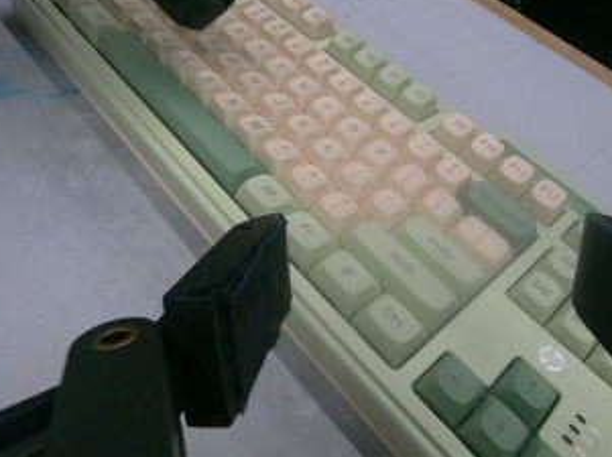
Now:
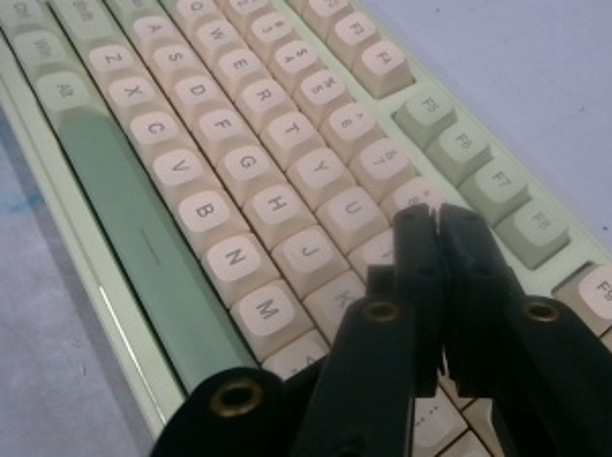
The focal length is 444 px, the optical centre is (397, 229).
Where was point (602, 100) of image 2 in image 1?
[463, 72]
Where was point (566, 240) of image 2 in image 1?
[436, 109]
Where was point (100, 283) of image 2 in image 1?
[139, 118]
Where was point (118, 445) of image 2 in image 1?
[152, 218]
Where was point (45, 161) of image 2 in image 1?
[87, 56]
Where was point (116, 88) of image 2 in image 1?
[138, 17]
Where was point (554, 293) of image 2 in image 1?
[430, 133]
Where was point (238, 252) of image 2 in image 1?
[234, 99]
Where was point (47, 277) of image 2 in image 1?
[84, 133]
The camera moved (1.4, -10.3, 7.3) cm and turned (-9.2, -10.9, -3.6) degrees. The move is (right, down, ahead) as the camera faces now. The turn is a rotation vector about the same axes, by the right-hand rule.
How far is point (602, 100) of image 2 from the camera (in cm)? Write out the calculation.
Same point in image 1: (463, 72)
Lens distortion: small
Corrected for the turn = (463, 72) rotated by (9.2, 10.9, 3.6) degrees = (576, -17)
Shift in y = -17 − 100 = -117 px
Pixels from centre = -17 − 229 = -246 px
Depth = (focal length × move down − pixels from centre × move ahead) ÷ shift = (444 × (-10.3) − (-246) × 7.3) ÷ (-117) = (-4573.2 − (-1795.8)) ÷ (-117) = -2777.4 ÷ (-117) = 23.7 cm
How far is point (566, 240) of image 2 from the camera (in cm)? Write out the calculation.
Same point in image 1: (436, 109)
Lens distortion: small
Corrected for the turn = (436, 109) rotated by (9.2, 10.9, 3.6) degrees = (540, 27)
Shift in y = 27 − 240 = -213 px
Pixels from centre = 27 − 229 = -202 px
Depth = (focal length × move down − pixels from centre × move ahead) ÷ shift = (444 × (-10.3) − (-202) × 7.3) ÷ (-213) = (-4573.2 − (-1474.6)) ÷ (-213) = -3098.6 ÷ (-213) = 14.5 cm
